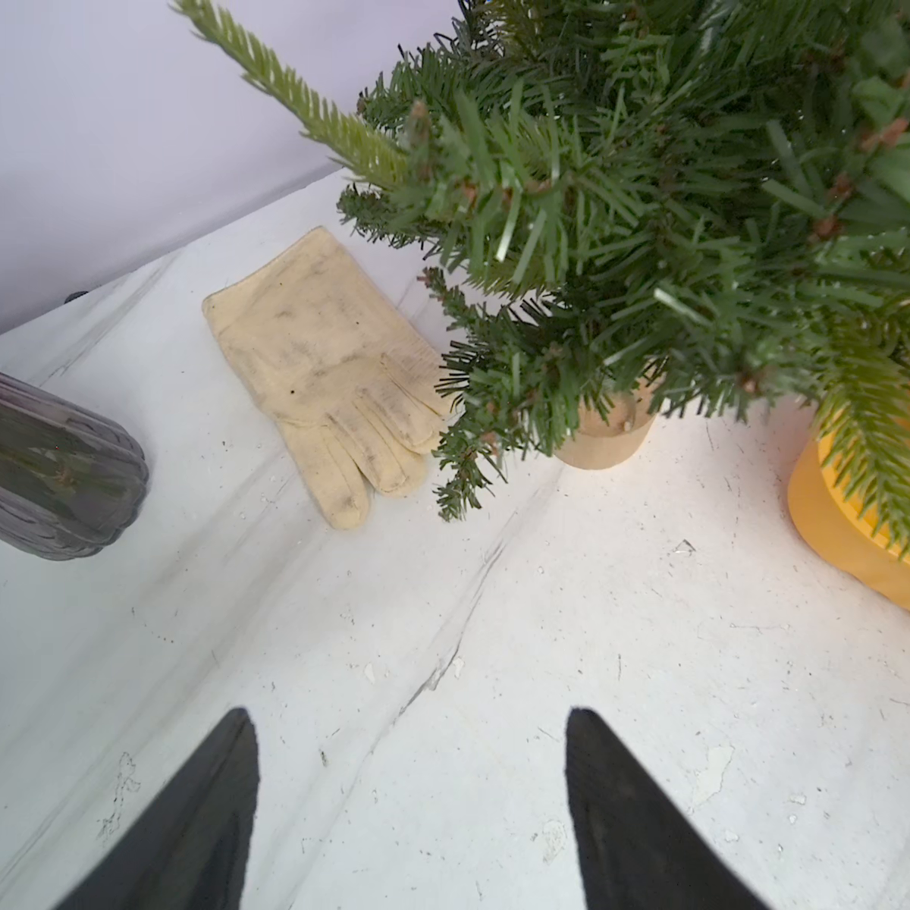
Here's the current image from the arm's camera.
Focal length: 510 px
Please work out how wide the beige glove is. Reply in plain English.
Maybe 0.128 m.
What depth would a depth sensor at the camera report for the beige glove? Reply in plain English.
Approximately 0.408 m.
